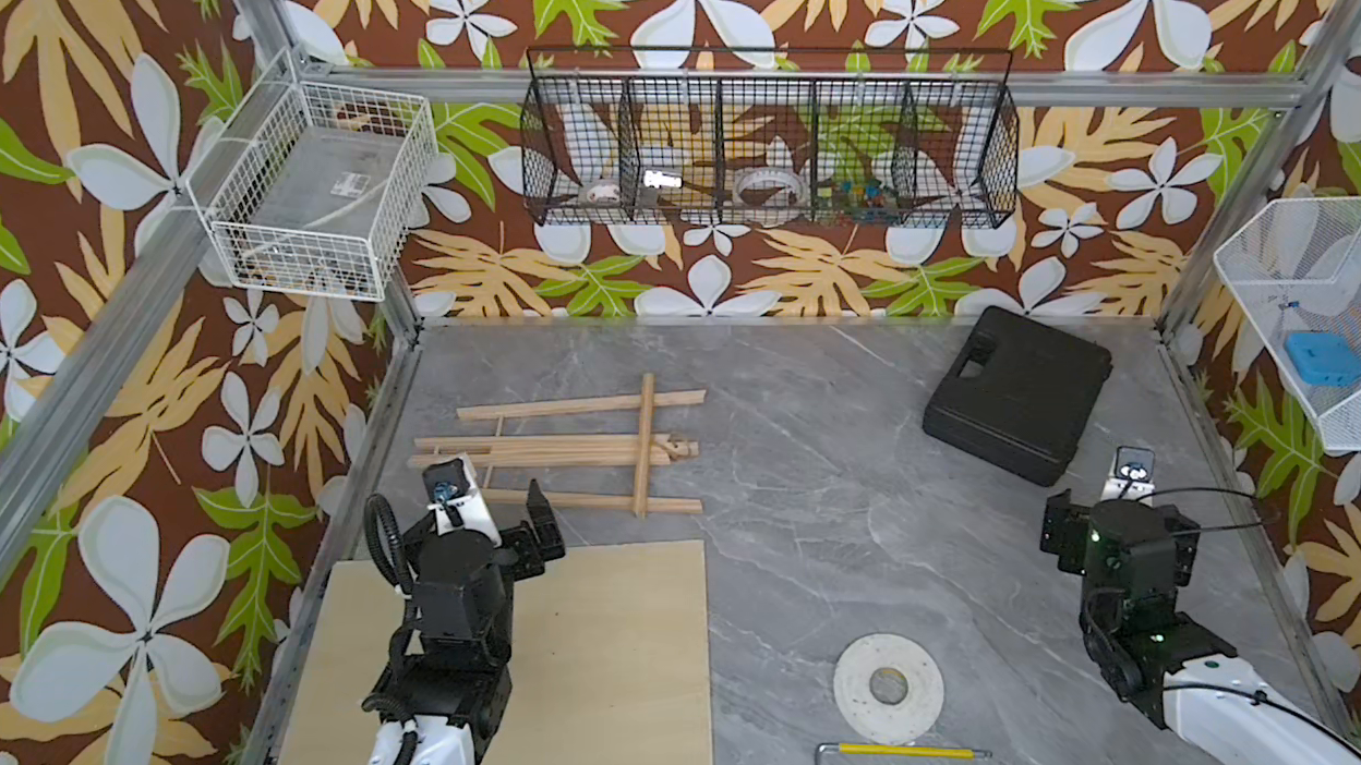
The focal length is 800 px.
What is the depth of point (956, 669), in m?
0.896
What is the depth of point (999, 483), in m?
1.061
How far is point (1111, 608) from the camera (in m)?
0.686
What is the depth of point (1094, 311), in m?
1.264
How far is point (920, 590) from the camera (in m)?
0.959
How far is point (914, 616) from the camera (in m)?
0.941
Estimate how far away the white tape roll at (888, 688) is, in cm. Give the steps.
Edge pixels: (849, 726), (927, 649)
Physical size ≈ 12.3 cm
Size in pixels = √((927 - 849)² + (726 - 649)²) = 110 px
Distance from the camera = focal length × physical size / size in pixels = 800 × 12.3 / 110 = 89.5 cm
